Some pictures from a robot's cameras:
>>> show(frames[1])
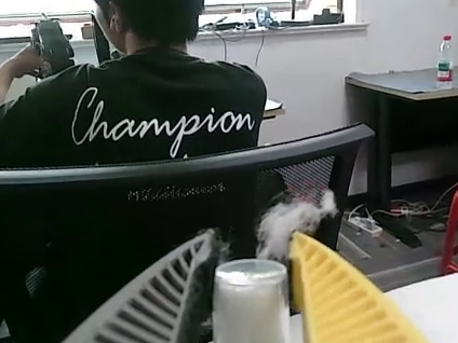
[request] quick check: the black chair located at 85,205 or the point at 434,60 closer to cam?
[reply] The black chair located at 85,205
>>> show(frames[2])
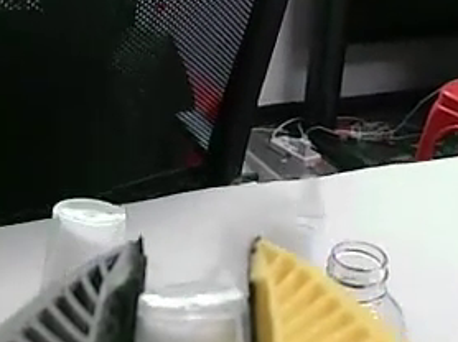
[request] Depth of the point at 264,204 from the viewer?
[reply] 48.9 cm
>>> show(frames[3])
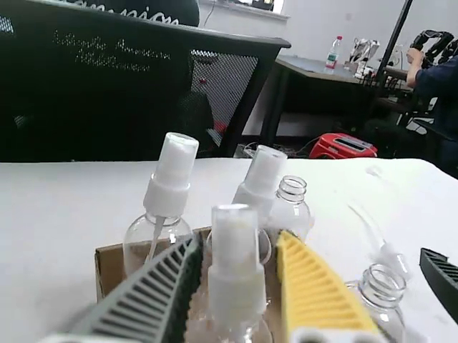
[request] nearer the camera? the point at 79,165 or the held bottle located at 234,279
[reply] The held bottle located at 234,279
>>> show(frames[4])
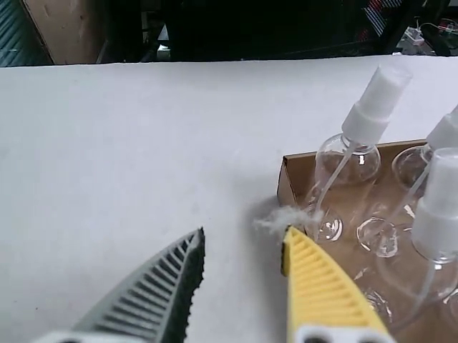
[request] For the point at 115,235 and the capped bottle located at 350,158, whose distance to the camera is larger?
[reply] The point at 115,235
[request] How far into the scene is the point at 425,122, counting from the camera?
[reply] 35.4 cm
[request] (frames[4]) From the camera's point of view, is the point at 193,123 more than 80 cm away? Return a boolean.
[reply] False
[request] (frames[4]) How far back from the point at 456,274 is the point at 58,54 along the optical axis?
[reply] 86.3 cm
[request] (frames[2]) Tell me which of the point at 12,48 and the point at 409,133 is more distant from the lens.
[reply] The point at 409,133
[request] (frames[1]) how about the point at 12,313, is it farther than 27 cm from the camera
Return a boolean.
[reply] True
